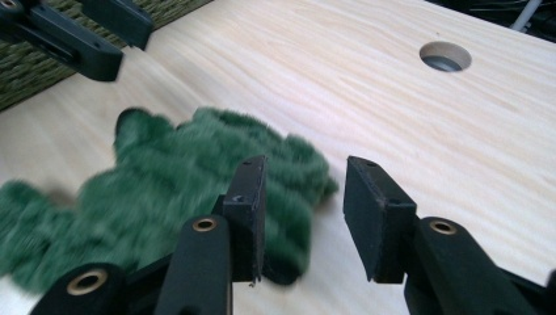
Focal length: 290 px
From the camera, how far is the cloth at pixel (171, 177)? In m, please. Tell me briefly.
In camera coordinates, the cloth at pixel (171, 177) has a depth of 0.150 metres.

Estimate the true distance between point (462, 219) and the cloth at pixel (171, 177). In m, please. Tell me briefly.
The real-world distance between point (462, 219) and the cloth at pixel (171, 177) is approximately 0.193 metres.

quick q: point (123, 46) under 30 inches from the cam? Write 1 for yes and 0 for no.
1

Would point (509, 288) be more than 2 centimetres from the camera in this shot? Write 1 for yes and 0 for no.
1

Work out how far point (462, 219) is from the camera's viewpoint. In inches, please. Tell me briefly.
The estimated depth of point (462, 219) from the camera is 7.7 inches.

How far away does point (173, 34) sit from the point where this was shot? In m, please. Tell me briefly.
The z-distance from the camera to point (173, 34) is 0.345 metres.

